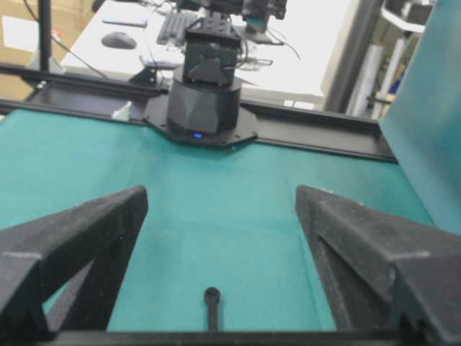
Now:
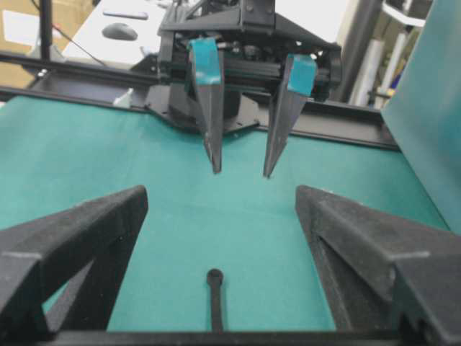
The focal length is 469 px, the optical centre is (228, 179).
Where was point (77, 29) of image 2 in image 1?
[76, 37]
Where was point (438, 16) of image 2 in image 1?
[435, 29]
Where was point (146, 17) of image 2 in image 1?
[145, 25]
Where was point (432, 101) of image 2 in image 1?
[429, 114]
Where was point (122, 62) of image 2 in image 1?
[121, 72]
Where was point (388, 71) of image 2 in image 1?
[387, 76]
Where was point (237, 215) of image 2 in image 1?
[234, 230]
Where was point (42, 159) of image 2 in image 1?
[41, 174]
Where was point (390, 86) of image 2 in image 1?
[390, 92]
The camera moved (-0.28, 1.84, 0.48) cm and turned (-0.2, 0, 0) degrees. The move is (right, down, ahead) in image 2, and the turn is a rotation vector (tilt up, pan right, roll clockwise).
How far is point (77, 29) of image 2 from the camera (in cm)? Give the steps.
In image 1: (76, 37)
Lens distortion: small
Corrected for the turn = (76, 37) rotated by (0.2, 0, 0) degrees = (76, 35)
Parallax in y = 35 − 29 = 6 px, too small to triangulate
Depth ≈ 222.0 cm
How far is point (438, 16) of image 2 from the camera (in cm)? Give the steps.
In image 1: (435, 29)
Lens distortion: small
Corrected for the turn = (435, 29) rotated by (0.2, 0, 0) degrees = (435, 27)
Parallax in y = 27 − 16 = 11 px
Pixels from centre = 27 − 179 = -152 px
Depth = (focal length × move down − pixels from centre × move ahead) ÷ parallax = (469 × 1.84 − (-152) × 0.48) ÷ 11 = (862.96 − (-72.96)) ÷ 11 = 935.92 ÷ 11 = 85.1 cm
